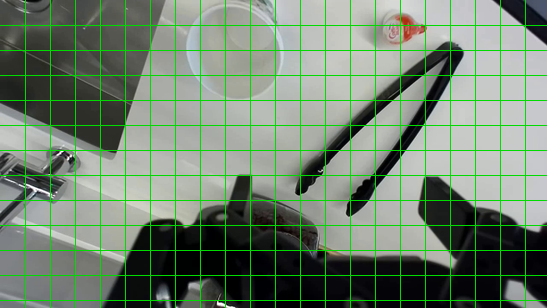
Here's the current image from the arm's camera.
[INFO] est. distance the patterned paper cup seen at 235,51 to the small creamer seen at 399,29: 0.188 m.
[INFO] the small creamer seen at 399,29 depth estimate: 0.349 m.
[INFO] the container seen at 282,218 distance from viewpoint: 0.502 m.
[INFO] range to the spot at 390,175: 0.516 m.
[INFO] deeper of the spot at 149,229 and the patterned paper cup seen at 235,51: The patterned paper cup seen at 235,51.
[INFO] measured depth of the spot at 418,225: 0.584 m.
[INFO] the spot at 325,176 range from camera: 0.530 m.
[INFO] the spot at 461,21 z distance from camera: 0.361 m.
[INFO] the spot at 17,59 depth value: 0.593 m.
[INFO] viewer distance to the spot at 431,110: 0.420 m.
